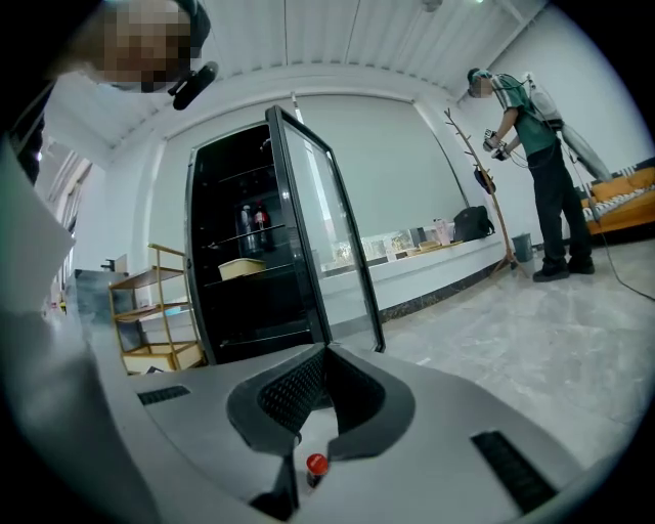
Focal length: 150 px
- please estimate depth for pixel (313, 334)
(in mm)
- Maybe 345 mm.
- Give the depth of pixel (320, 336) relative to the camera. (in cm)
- About 34.1 cm.
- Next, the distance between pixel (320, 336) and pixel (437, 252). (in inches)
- I'd say 44.4 in.
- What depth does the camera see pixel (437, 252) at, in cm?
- Around 103.3 cm.
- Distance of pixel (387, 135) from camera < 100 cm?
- No
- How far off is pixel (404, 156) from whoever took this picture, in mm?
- It's 1352 mm away.
